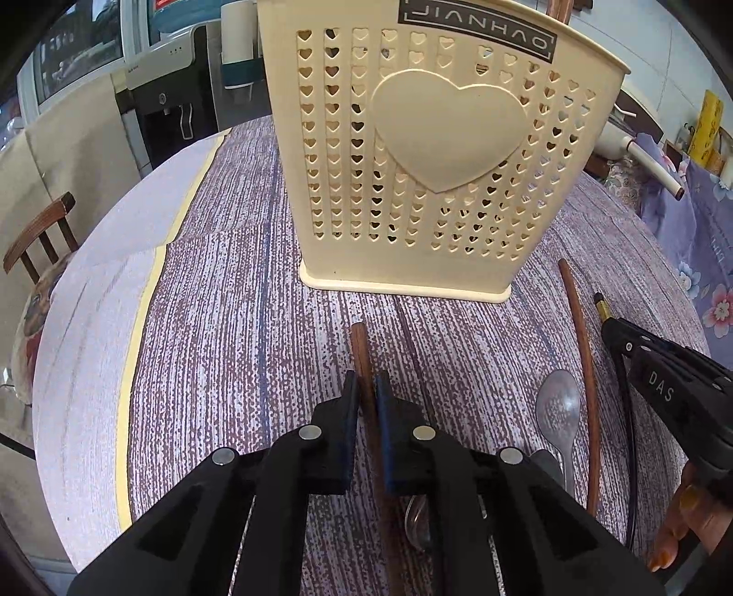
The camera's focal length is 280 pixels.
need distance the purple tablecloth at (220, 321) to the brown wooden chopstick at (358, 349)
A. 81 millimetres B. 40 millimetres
A
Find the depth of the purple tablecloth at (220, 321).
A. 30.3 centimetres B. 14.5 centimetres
B
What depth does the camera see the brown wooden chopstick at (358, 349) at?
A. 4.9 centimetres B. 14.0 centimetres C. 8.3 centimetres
B
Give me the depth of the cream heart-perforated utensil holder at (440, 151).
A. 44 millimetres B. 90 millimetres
B
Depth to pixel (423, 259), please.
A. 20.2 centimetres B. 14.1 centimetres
B
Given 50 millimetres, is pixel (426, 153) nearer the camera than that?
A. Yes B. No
B
